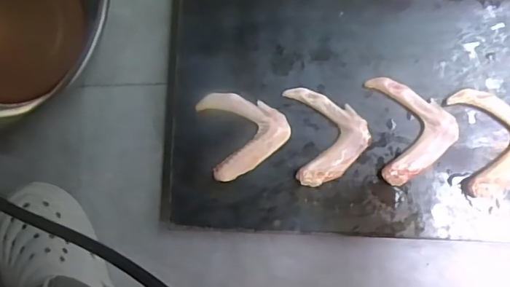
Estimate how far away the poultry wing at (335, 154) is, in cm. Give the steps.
Endpoints: (311, 90), (311, 186)
Real span ≈ 11.0 cm
Apparent span = 186 - 90 = 96 px
Focal length ≈ 460 px
Distance = focal length × real span / apparent span = 460 × 11.0 / 96 = 52.7 cm
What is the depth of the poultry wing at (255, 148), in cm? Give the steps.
Endpoints: (196, 110), (277, 110)
Real span ≈ 9.5 cm
Apparent span = 277 - 196 = 81 px
Distance = focal length × real span / apparent span = 460 × 9.5 / 81 = 54.0 cm
